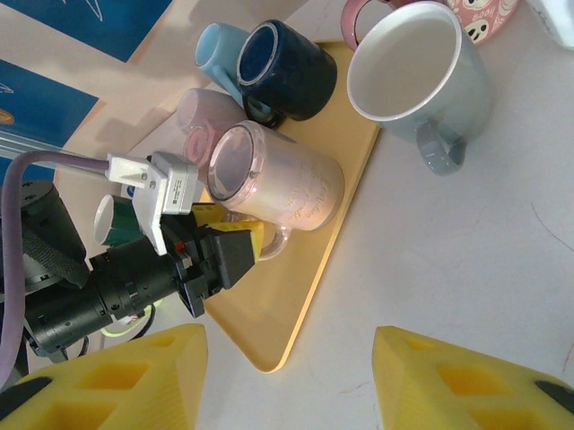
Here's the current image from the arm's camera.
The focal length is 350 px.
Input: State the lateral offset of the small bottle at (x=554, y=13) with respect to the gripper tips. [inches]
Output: 6.3 in right
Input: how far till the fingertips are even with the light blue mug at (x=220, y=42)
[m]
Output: 0.389 m
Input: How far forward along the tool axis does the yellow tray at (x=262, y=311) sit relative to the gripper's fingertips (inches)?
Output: 10.0 in
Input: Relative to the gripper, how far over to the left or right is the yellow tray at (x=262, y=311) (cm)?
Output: 3.1 cm left
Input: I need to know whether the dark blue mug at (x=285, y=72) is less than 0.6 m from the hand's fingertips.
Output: Yes
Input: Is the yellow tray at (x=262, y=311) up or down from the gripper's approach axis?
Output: Down
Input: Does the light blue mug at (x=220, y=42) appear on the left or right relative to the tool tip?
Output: Left
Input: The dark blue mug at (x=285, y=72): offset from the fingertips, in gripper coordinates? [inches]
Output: 0.2 in left, 1.6 in up, 12.8 in forward
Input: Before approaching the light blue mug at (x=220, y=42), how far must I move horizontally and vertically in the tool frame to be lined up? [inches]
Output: 3.2 in left, 2.7 in up
